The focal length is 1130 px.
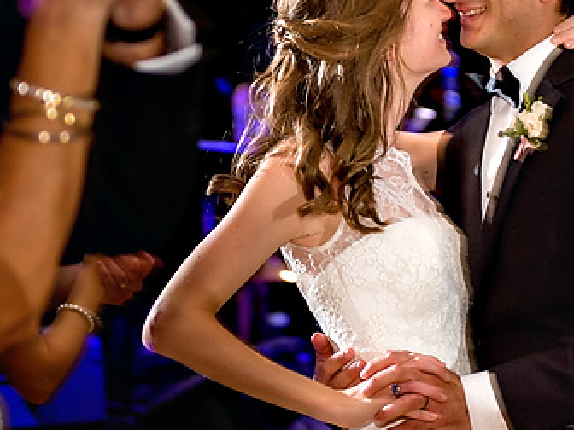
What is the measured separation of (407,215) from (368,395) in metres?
0.37

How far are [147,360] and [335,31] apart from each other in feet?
8.49

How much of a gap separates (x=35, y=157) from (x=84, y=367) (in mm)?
3549

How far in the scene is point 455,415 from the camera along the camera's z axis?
6.71 feet

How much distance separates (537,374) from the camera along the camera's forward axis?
2.04 m

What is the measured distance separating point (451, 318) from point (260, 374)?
0.40 m

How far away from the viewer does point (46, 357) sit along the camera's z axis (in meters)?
2.25

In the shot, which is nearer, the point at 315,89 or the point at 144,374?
the point at 315,89

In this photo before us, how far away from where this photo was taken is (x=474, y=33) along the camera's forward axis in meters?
2.44

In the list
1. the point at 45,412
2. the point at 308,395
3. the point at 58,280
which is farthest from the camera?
the point at 45,412

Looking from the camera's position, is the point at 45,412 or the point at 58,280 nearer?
the point at 58,280

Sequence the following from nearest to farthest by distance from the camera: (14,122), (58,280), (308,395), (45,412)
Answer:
1. (14,122)
2. (308,395)
3. (58,280)
4. (45,412)

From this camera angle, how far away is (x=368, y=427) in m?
2.16

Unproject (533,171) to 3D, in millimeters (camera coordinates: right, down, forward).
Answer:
(477, -84, 2150)

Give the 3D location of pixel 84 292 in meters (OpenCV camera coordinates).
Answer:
(-0.41, 0.16, 2.39)

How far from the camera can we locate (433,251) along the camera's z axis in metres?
2.13

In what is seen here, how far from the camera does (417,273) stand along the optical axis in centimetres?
211

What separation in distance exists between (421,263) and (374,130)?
0.93 feet

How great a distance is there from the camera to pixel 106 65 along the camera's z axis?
7.90 feet

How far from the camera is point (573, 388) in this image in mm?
2045

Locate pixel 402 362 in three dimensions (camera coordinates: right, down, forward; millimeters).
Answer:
(207, 265, 2027)

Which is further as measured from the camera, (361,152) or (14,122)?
(361,152)

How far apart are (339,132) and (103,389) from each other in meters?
2.47
